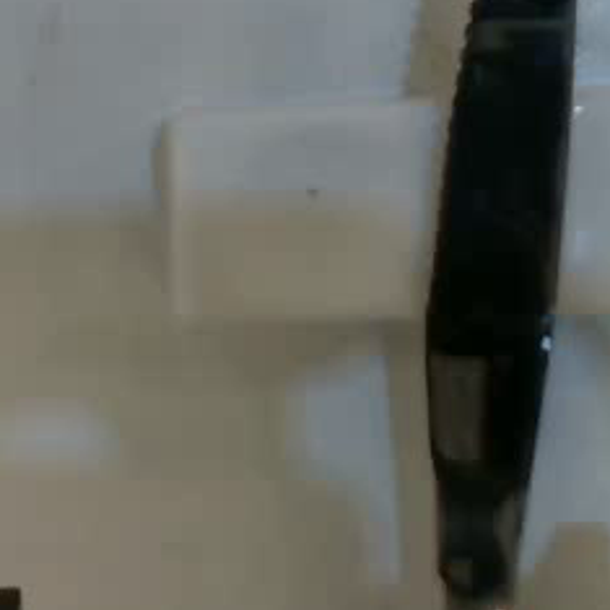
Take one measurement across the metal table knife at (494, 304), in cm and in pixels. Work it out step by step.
Actual span ≈ 1.7 cm
Edges: (428, 298), (552, 310)
Apparent span = √((552 - 428)² + (310 - 298)²) = 125 px
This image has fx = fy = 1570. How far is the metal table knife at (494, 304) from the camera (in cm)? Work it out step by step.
Distance from the camera = focal length · actual span / apparent span = 1570 · 1.7 / 125 = 21.4 cm
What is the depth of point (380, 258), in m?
0.23
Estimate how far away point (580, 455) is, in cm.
23.9
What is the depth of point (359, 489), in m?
0.24
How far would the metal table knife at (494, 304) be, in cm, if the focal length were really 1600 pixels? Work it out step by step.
Distance from the camera = focal length · actual span / apparent span = 1600 · 1.7 / 125 = 21.8 cm
